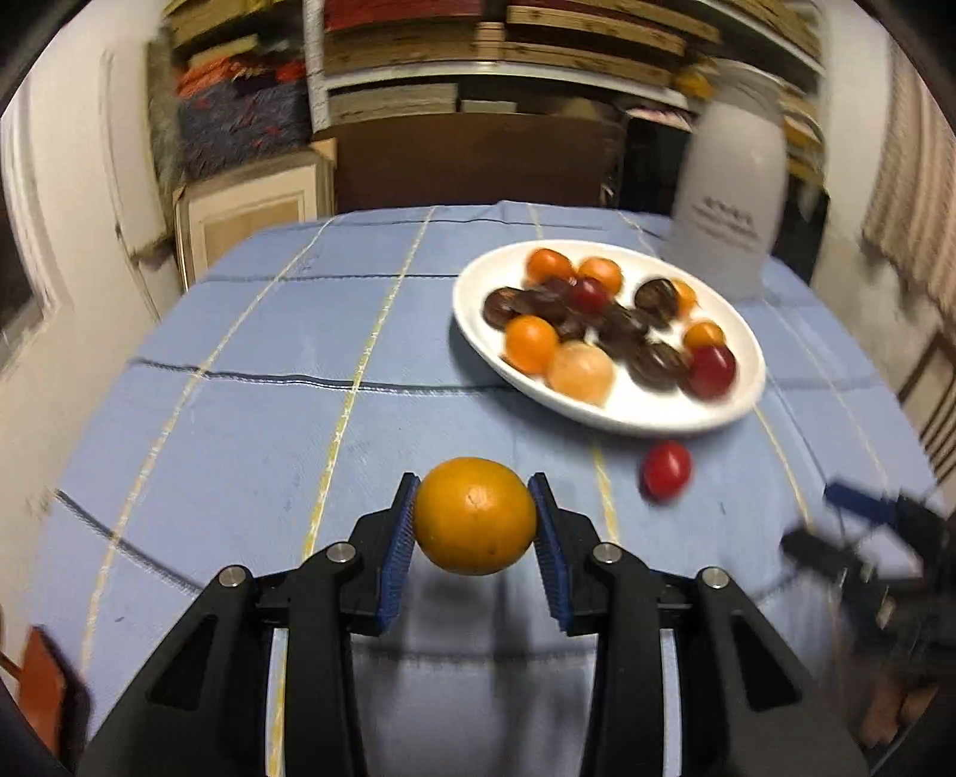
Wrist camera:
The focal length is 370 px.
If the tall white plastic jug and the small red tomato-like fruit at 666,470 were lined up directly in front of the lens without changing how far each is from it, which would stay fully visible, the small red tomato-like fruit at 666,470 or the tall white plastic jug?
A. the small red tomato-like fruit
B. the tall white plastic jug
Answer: A
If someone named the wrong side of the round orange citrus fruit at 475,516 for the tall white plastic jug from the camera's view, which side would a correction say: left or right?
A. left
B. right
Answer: B
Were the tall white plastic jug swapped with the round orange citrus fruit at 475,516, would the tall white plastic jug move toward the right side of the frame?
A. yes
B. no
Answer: B
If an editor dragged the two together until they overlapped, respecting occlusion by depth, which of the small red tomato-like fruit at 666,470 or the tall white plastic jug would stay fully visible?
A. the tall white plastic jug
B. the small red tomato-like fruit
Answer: B
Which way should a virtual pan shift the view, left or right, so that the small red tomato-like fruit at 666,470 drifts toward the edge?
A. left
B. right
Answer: A
